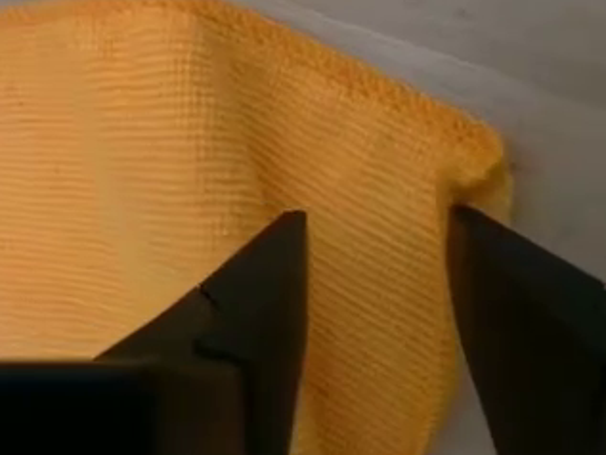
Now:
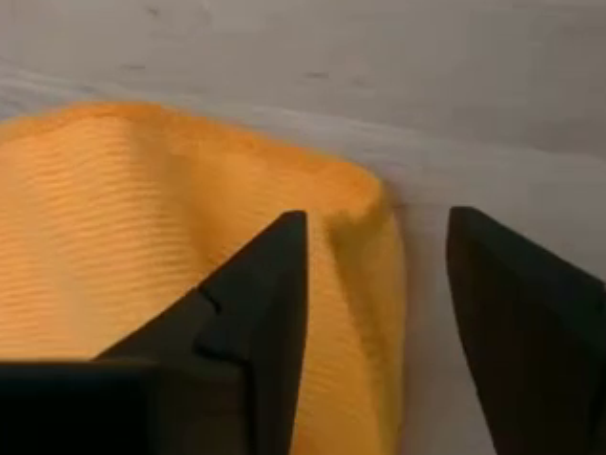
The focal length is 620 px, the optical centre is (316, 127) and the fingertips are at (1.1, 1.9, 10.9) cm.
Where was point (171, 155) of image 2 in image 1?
[237, 61]
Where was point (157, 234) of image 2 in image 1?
[212, 147]
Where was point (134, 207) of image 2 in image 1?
[191, 114]
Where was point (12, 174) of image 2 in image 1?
[61, 53]
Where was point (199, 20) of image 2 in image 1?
out of view
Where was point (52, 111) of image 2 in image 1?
out of view
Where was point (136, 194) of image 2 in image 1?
[195, 99]
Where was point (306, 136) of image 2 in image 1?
[391, 65]
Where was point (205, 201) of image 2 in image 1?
[268, 118]
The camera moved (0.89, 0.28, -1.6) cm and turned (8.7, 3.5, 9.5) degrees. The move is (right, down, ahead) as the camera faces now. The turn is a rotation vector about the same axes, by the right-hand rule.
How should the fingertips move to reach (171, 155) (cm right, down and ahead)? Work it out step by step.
In image 1: (237, 61)
Lens distortion: small
With the camera's turn undone = (237, 61) rotated by (-8.7, -3.5, -9.5) degrees = (196, 172)
Parallax in x = 196 - 171 = 25 px
Pixels from centre = 196 - 316 = -120 px
Depth = (focal length · move right - pixels from centre · move ahead) / parallax = (620 · 0.89 - (-120) · (-1.6)) / 25 = (551.8 - 192) / 25 = 359.8 / 25 = 14.4 cm
Right of the camera = (x - centre x) · depth / focal length = (171 - 316) · 14.4 / 620 = -3.4 cm
Down from the camera = (y - centre y) · depth / focal length = (155 - 127) · 14.4 / 620 = 0.7 cm
From the fingertips = (right, down, depth) - fingertips = (-3.4, 0.7, 14.4) - (1.1, 1.9, 10.9) = (-4.5, -1.2, 3.5) cm
Would closing now pinch that exact spot? no
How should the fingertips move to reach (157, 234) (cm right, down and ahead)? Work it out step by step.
In image 1: (212, 147)
Lens distortion: small
With the camera's turn undone = (212, 147) rotated by (-8.7, -3.5, -9.5) degrees = (183, 264)
Parallax in y = 264 - 234 = 30 px
Pixels from centre = 264 - 127 = 137 px
Depth = (focal length · move down - pixels from centre · move ahead) / parallax = (620 · 0.28 - 137 · (-1.6)) / 30 = (173.6 - (-219.2)) / 30 = 392.8 / 30 = 13.1 cm
Right of the camera = (x - centre x) · depth / focal length = (157 - 316) · 13.1 / 620 = -3.4 cm
Down from the camera = (y - centre y) · depth / focal length = (234 - 127) · 13.1 / 620 = 2.3 cm
From the fingertips = (right, down, depth) - fingertips = (-3.4, 2.3, 13.1) - (1.1, 1.9, 10.9) = (-4.5, 0.4, 2.2) cm
Would closing now pinch that exact spot? no
